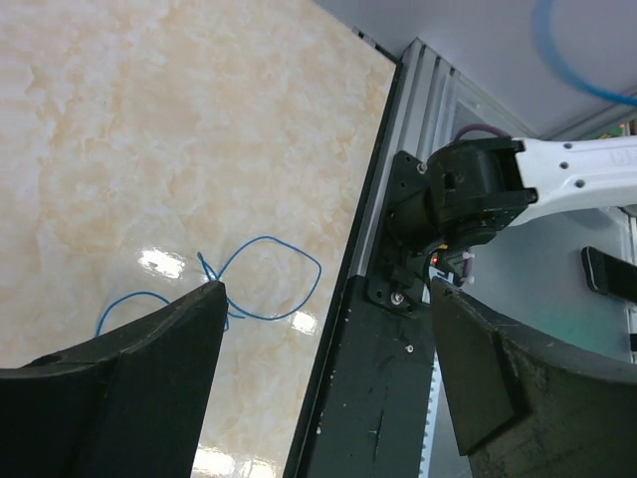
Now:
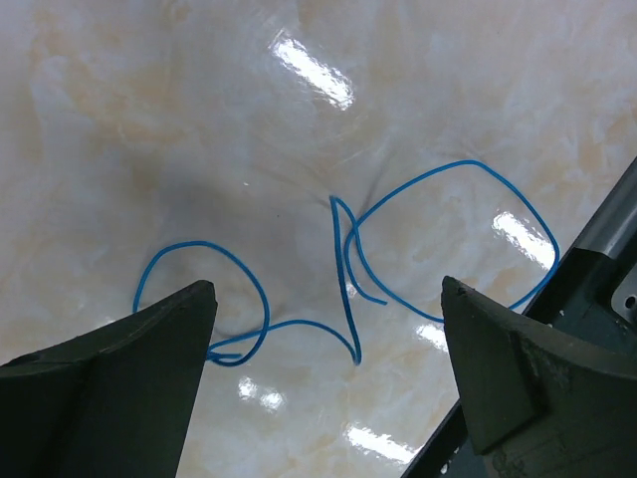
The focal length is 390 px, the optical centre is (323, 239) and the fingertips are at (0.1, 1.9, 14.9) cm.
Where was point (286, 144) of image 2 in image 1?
[172, 244]
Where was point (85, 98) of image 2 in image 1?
[65, 236]
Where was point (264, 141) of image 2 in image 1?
[160, 244]
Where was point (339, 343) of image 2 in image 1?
[224, 350]
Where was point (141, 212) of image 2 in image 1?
[97, 288]
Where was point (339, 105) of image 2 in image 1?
[195, 223]
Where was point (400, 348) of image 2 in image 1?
[262, 347]
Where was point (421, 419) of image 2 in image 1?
[291, 395]
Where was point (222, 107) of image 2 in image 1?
[136, 231]
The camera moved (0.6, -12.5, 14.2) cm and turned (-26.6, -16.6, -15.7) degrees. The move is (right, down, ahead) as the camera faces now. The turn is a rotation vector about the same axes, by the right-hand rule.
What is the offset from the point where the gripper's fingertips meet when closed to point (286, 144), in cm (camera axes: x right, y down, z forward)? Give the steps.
Same point in image 1: (172, 244)
Lens distortion: small
Without the rotation = (172, 244) rotated by (26.6, 16.6, 15.7) degrees = (312, 27)
Shift in y = 27 − 144 = -117 px
Pixels from centre = 27 − 239 = -212 px
Depth = (focal length × move down − pixels from centre × move ahead) ÷ shift = (390 × (-12.5) − (-212) × 14.2) ÷ (-117) = (-4875 − (-3010.4)) ÷ (-117) = -1864.6 ÷ (-117) = 15.9 cm
Right of the camera = (x − centre x) × depth ÷ focal length = (286 − 323) × 15.9 ÷ 390 = -1.5 cm
Down from the camera = (y − centre y) × depth ÷ focal length = (144 − 239) × 15.9 ÷ 390 = -3.9 cm
From the fingertips = (right, down, depth) − fingertips = (-1.5, -3.9, 15.9) − (0.1, 1.9, 14.9) = (-1.6, -5.8, 1.0) cm
Between the fingers? no
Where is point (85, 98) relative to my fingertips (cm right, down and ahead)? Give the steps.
Same point in image 1: (65, 236)
Lens distortion: small
Without the rotation = (65, 236) rotated by (26.6, 16.6, 15.7) degrees = (215, -4)
Shift in x = 215 − 85 = 130 px
Pixels from centre = 215 − 323 = -108 px
Depth = (focal length × move right − pixels from centre × move ahead) ÷ shift = (390 × 0.6 − (-108) × 14.2) ÷ 130 = (234 − (-1533.6)) ÷ 130 = 1767.6 ÷ 130 = 13.6 cm
Right of the camera ≈ -8.5 cm
Down from the camera ≈ -5.0 cm
From the fingertips = (right, down, depth) − fingertips = (-8.5, -5.0, 13.6) − (0.1, 1.9, 14.9) = (-8.6, -6.9, -1.3) cm
Between the fingers? no
